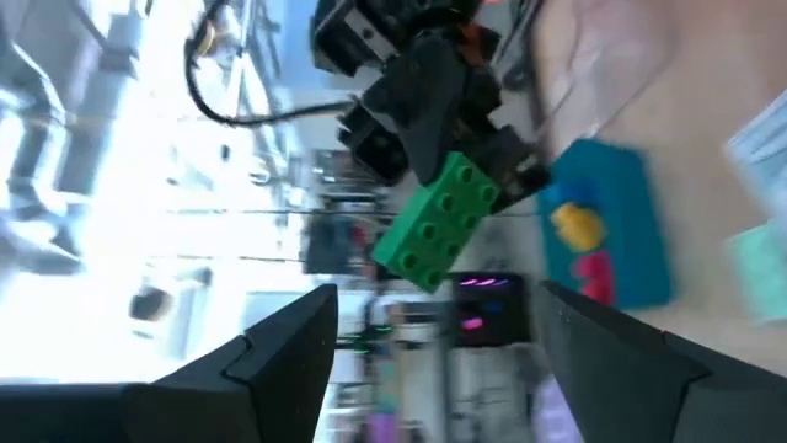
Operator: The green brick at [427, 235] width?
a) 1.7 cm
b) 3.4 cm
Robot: b
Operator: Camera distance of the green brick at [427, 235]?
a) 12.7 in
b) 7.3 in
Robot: b
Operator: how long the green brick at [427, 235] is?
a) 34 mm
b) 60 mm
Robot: b
